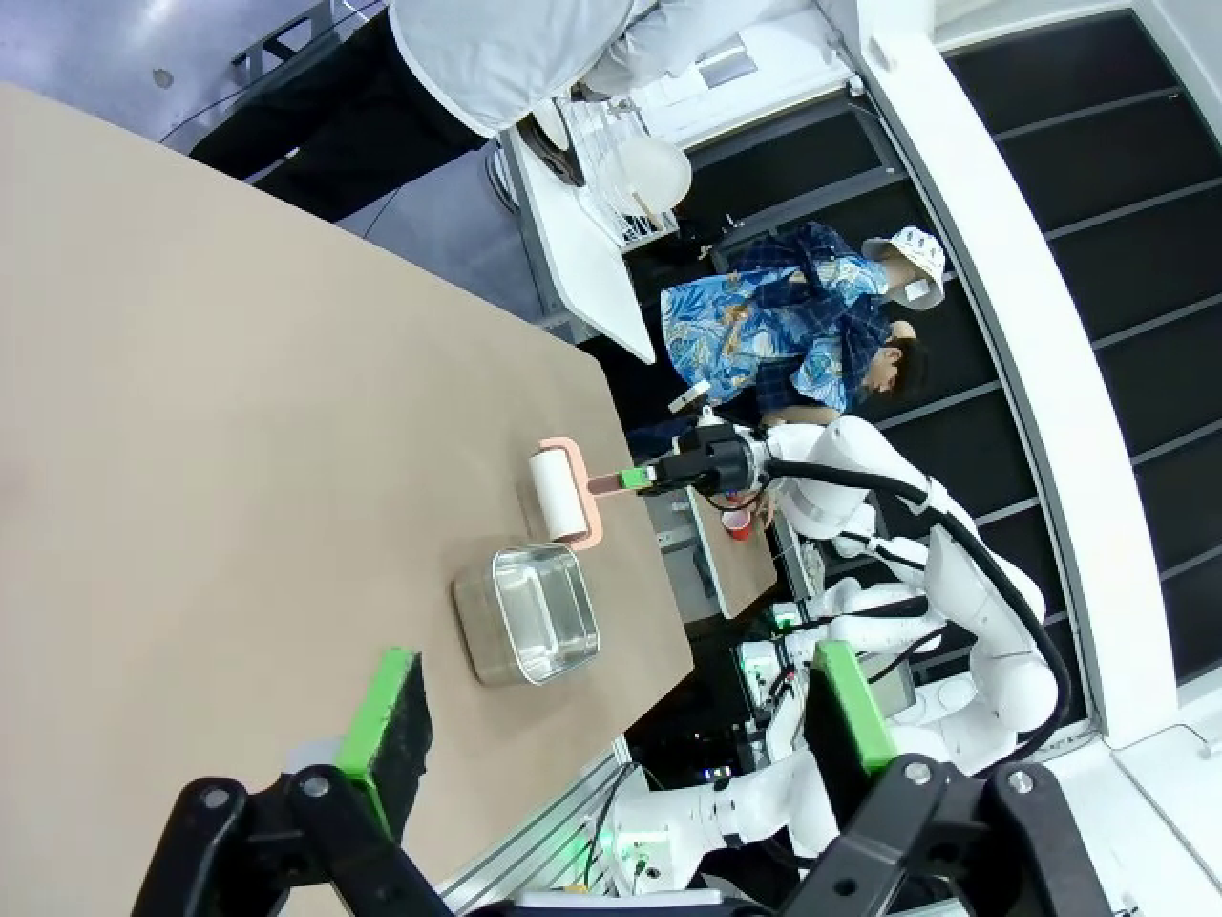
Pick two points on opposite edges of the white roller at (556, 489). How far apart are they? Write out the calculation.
True size ≈ 10.0 cm
Opposite edges: (546, 452), (570, 538)
Size in pixels = √((570 − 546)² + (538 − 452)²) = 89 px
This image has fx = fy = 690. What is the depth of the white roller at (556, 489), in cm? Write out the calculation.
Depth = focal length × true size / size in pixels = 690 × 10.0 / 89 = 77.5 cm
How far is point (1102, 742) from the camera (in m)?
3.408
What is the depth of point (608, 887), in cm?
92.3
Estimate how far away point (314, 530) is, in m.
0.482
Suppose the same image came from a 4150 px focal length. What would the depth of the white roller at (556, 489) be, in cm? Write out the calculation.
Depth = focal length × true size / size in pixels = 4150 × 10.0 / 89 = 466.3 cm
